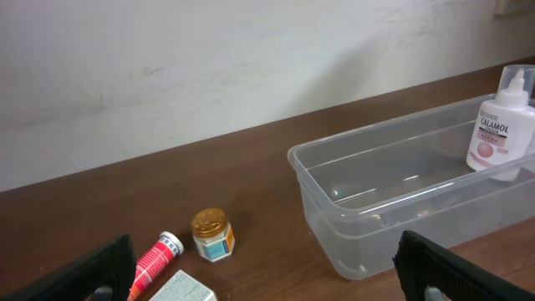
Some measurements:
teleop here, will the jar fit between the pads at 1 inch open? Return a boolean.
False

